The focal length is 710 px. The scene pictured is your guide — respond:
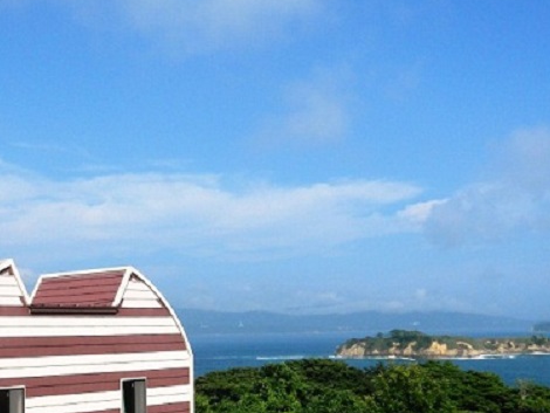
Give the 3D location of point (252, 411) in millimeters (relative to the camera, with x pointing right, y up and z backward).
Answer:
(-824, -7433, -25182)

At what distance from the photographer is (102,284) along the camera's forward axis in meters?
16.3

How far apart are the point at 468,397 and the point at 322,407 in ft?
25.5

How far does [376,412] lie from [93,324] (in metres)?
9.30

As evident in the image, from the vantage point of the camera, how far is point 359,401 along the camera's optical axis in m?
22.9

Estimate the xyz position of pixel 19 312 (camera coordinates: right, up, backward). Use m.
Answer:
(-5.00, -2.08, -13.44)

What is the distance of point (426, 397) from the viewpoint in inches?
789

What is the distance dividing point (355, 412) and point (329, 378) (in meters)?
15.1

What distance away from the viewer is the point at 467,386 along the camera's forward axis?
2917 centimetres

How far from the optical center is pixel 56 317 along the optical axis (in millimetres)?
14143

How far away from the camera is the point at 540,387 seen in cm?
3067

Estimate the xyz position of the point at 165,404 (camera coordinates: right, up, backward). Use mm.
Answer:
(-2535, -4595, -16000)

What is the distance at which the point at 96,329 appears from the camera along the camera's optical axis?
14921 millimetres

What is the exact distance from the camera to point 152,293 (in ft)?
54.5

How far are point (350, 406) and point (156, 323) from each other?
9.67 m

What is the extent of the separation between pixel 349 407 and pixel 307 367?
15461 mm

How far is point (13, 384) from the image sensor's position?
12966 millimetres

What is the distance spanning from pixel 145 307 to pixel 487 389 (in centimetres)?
1785
